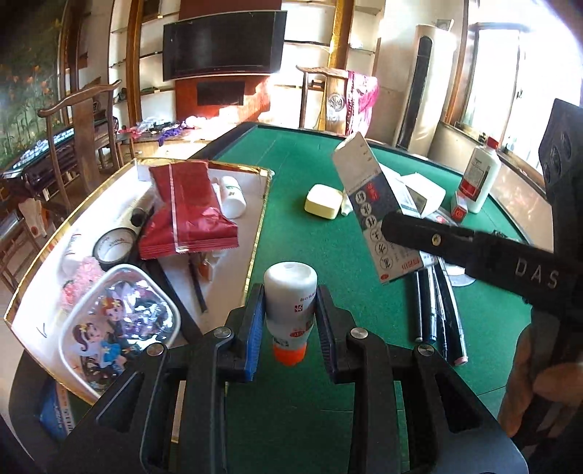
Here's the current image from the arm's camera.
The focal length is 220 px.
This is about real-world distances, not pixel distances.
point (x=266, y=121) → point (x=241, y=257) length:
196.9 cm.
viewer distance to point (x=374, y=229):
14.4 cm.
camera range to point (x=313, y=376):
14.7 cm.
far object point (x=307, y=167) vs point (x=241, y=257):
Point (x=307, y=167).
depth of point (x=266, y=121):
185.8 cm.
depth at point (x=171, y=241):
16.1 cm.
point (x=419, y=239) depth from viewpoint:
10.8 cm.
